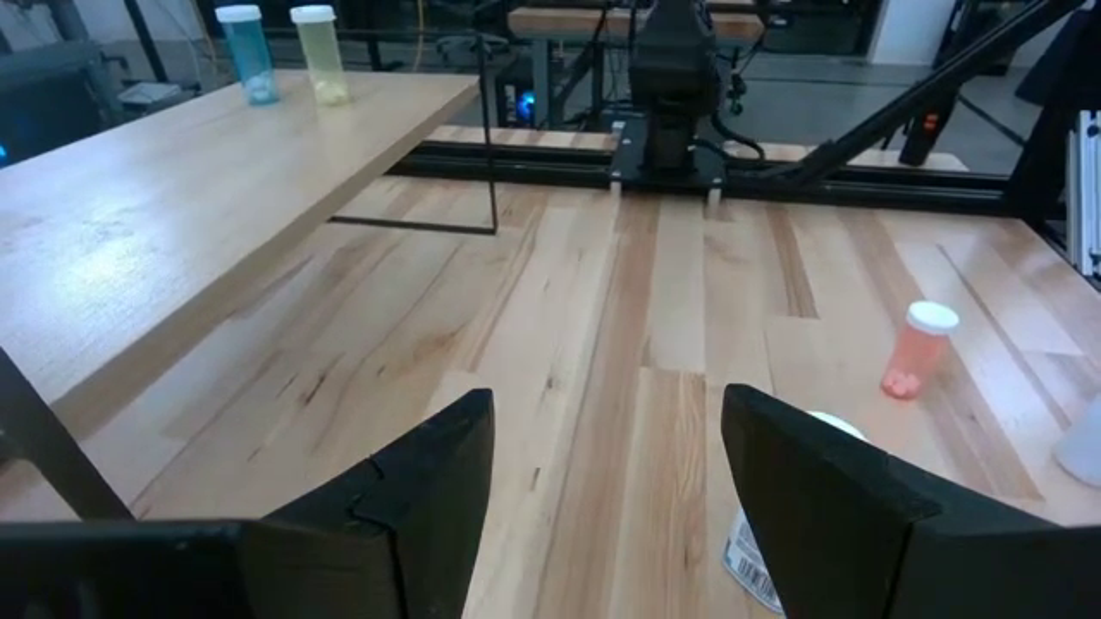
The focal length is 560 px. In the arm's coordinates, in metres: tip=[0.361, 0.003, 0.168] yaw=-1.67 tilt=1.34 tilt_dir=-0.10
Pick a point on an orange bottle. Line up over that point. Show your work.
Orange bottle: at (931, 317)
Where the gripper would land: below the image
Error right in the image ≈ 0.214 m
Error up in the image ≈ 0.194 m
Image right, in the arm's axes = (cos(yaw), sin(yaw)) = (cos(-1.67), sin(-1.67)) = (-0.099, -0.995)
Image up, in the arm's axes = (-sin(yaw), cos(yaw)) = (0.995, -0.099)
Move = error right × image right + error up × image up = 0.214 × (-0.099, -0.995) + 0.194 × (0.995, -0.099) = (0.172, -0.232) m
Target = tip + move = (0.361, 0.003) + (0.172, -0.232) = (0.533, -0.229) m
Distance to move = √(0.172² + (-0.232)²) = 0.289 m
Already lined up (within 0.02 m)? 0.289 ≥ 0.02, so no
